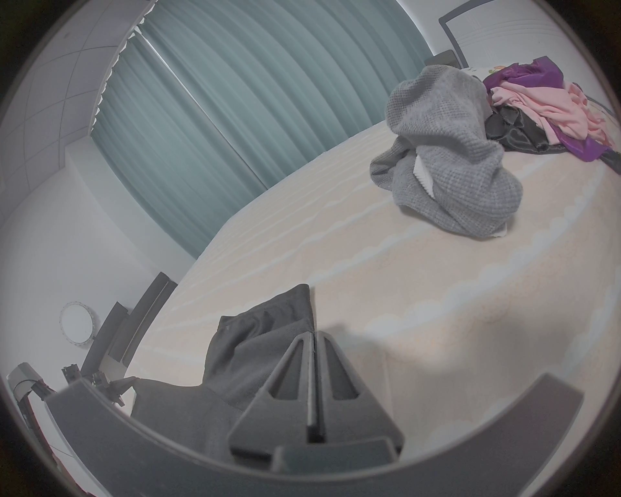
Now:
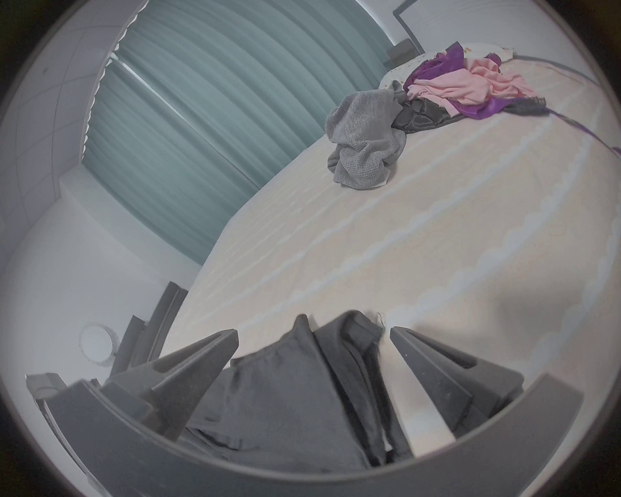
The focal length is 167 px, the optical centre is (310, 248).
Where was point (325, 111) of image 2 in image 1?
[351, 113]
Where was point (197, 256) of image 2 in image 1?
[193, 249]
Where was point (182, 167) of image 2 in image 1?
[188, 153]
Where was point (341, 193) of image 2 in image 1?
[407, 228]
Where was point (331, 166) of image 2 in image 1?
[376, 174]
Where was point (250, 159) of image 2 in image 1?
[261, 155]
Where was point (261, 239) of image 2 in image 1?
[254, 267]
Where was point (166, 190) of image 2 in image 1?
[168, 176]
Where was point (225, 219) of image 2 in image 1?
[226, 216]
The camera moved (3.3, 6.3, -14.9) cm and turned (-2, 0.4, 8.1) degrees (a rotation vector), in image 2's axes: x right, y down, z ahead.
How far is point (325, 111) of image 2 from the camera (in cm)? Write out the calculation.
Same point in image 1: (351, 113)
Lens distortion: too large to triangulate
Estimated depth ~ 109.9 cm
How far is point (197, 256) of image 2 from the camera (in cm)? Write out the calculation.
Same point in image 1: (193, 249)
Lens distortion: too large to triangulate
Estimated depth ~ 222.2 cm
